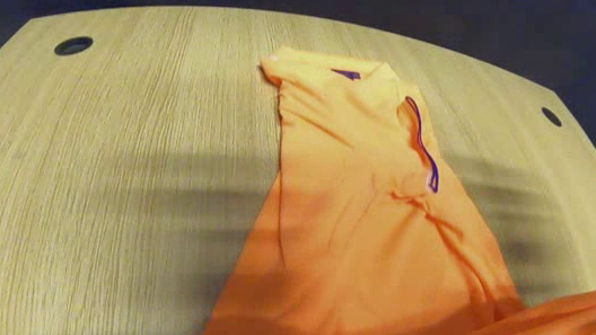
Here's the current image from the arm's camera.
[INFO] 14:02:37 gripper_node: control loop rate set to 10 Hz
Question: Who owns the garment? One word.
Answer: Unknown

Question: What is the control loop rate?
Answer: 10 Hz

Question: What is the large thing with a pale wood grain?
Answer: A table

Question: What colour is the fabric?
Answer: Orange

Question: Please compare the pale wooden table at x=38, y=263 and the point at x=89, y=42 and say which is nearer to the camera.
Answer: I'd say the pale wooden table at x=38, y=263.

